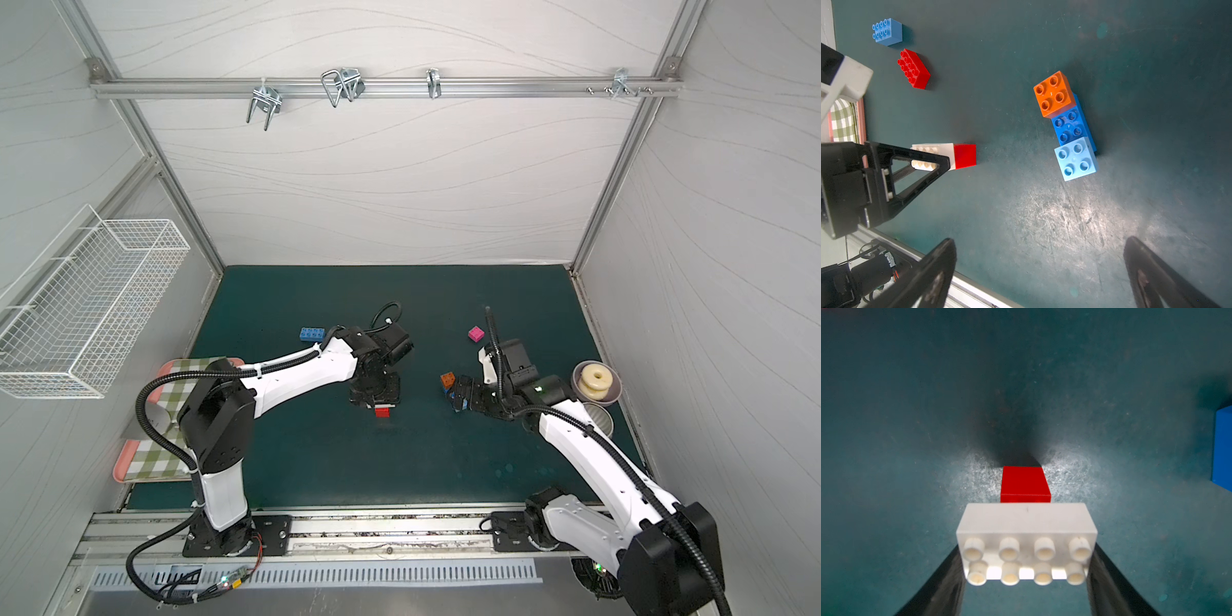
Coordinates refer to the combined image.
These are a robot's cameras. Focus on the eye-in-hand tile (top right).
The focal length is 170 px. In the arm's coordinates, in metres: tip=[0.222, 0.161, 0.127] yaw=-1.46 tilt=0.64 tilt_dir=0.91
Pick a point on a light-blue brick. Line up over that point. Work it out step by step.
Light-blue brick: pixel (1075, 158)
Going straight down, the gripper lands at: (1083, 195)
Gap right in the image ~ 0.001 m
Gap up in the image ~ 0.042 m
Image right, in the arm's axes = (cos(yaw), sin(yaw)) = (cos(-1.46), sin(-1.46)) = (0.111, -0.994)
Image up, in the arm's axes = (-sin(yaw), cos(yaw)) = (0.994, 0.111)
Move = gap right * image right + gap up * image up = 0.001 * (0.111, -0.994) + 0.042 * (0.994, 0.111) = (0.042, 0.004) m
Goal = tip + move = (0.222, 0.161) + (0.042, 0.004) = (0.264, 0.165) m
Length of the move = sqrt(0.042**2 + 0.004**2) = 0.042 m
Lined up before the move (within 0.02 m)? 0.042 >= 0.02, so no
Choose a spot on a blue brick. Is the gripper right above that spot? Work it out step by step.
Blue brick: pixel (1069, 124)
Going straight down, the gripper lands at: (1083, 195)
Gap right in the image ~ -0.011 m
Gap up in the image ~ 0.075 m
Image right, in the arm's axes = (cos(yaw), sin(yaw)) = (cos(-1.46), sin(-1.46)) = (0.111, -0.994)
Image up, in the arm's axes = (-sin(yaw), cos(yaw)) = (0.994, 0.111)
Move = gap right * image right + gap up * image up = -0.011 * (0.111, -0.994) + 0.075 * (0.994, 0.111) = (0.073, 0.019) m
Goal = tip + move = (0.222, 0.161) + (0.073, 0.019) = (0.295, 0.180) m
Length of the move = sqrt(0.073**2 + 0.019**2) = 0.075 m
Lined up (within 0.02 m)? 0.075 >= 0.02, so no
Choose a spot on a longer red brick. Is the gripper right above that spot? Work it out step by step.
Longer red brick: pixel (913, 69)
Going straight down, the gripper lands at: (1083, 195)
Gap right in the image ~ -0.297 m
Gap up in the image ~ 0.181 m
Image right, in the arm's axes = (cos(yaw), sin(yaw)) = (cos(-1.46), sin(-1.46)) = (0.111, -0.994)
Image up, in the arm's axes = (-sin(yaw), cos(yaw)) = (0.994, 0.111)
Move = gap right * image right + gap up * image up = -0.297 * (0.111, -0.994) + 0.181 * (0.994, 0.111) = (0.147, 0.315) m
Goal = tip + move = (0.222, 0.161) + (0.147, 0.315) = (0.369, 0.476) m
Length of the move = sqrt(0.147**2 + 0.315**2) = 0.348 m
Lined up (within 0.02 m)? 0.348 >= 0.02, so no
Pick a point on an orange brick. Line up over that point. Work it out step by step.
Orange brick: pixel (1053, 93)
Going straight down, the gripper lands at: (1083, 195)
Gap right in the image ~ -0.022 m
Gap up in the image ~ 0.102 m
Image right, in the arm's axes = (cos(yaw), sin(yaw)) = (cos(-1.46), sin(-1.46)) = (0.111, -0.994)
Image up, in the arm's axes = (-sin(yaw), cos(yaw)) = (0.994, 0.111)
Move = gap right * image right + gap up * image up = -0.022 * (0.111, -0.994) + 0.102 * (0.994, 0.111) = (0.099, 0.033) m
Goal = tip + move = (0.222, 0.161) + (0.099, 0.033) = (0.321, 0.194) m
Length of the move = sqrt(0.099**2 + 0.033**2) = 0.104 m
Lined up before the move (within 0.02 m)? 0.104 >= 0.02, so no
